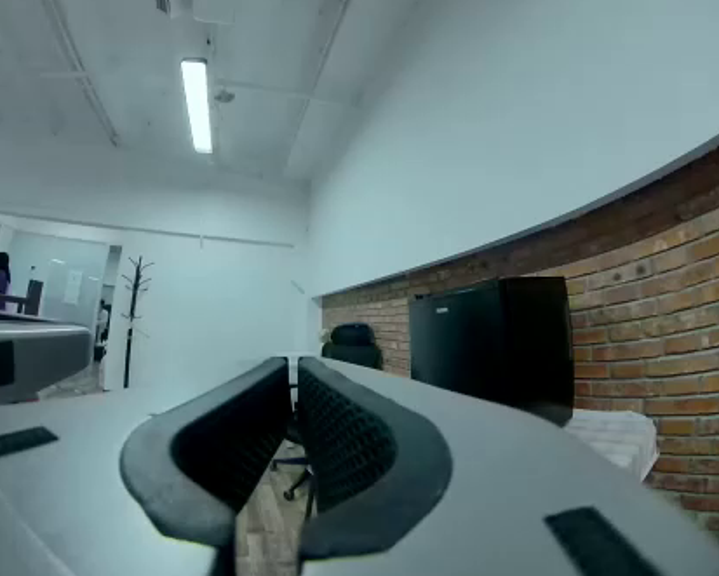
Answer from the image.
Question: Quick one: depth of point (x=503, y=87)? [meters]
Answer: Around 0.91 meters.

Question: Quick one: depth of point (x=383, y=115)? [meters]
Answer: Around 1.78 meters.

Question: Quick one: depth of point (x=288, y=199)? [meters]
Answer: Around 3.51 meters.

